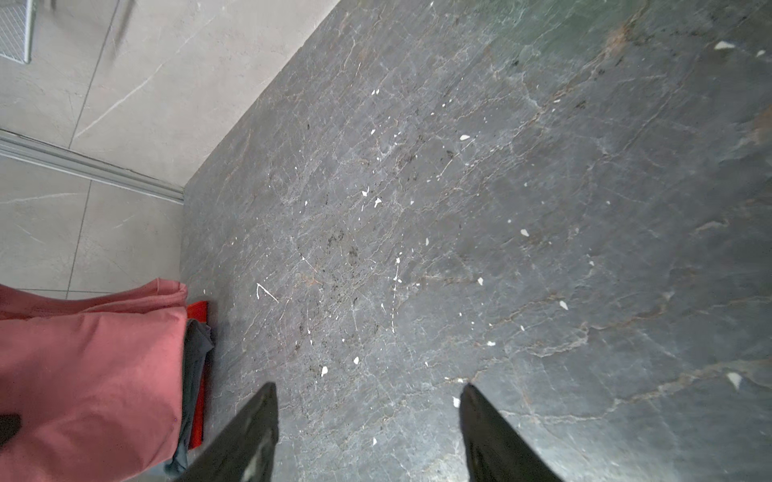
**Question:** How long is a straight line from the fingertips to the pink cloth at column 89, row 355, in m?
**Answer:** About 0.423 m straight-line.

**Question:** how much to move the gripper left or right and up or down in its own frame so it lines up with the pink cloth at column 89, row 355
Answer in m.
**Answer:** Go 0.340 m to the left and 0.179 m down.

